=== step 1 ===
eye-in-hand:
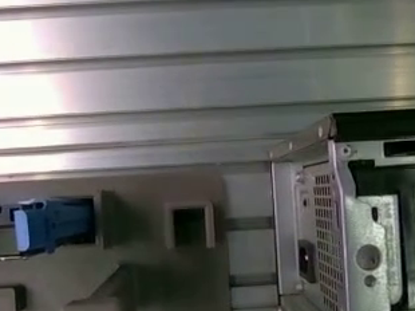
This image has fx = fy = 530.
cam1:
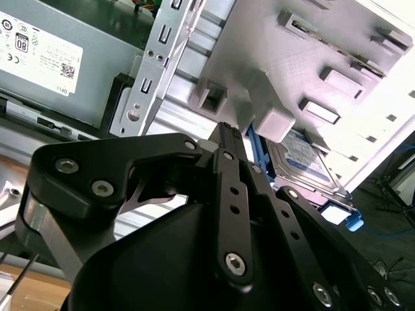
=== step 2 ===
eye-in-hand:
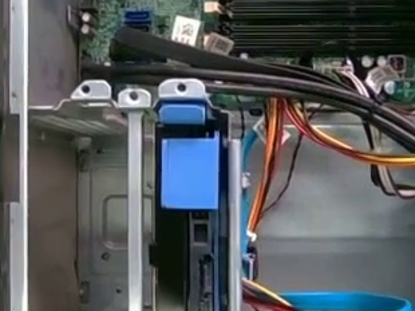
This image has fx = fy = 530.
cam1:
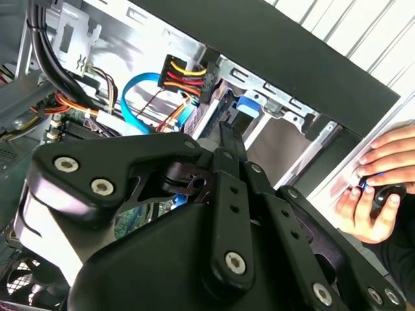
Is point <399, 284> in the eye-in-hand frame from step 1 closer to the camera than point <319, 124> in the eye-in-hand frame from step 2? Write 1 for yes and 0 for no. 1
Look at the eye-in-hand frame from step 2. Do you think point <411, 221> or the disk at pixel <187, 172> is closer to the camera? The disk at pixel <187, 172>.
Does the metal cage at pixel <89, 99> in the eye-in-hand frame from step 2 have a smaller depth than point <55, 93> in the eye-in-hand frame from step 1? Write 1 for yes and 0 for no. 1
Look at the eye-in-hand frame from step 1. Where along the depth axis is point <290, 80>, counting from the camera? Around 38.4 centimetres.
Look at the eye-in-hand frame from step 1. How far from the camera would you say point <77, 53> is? Around 38.1 centimetres.
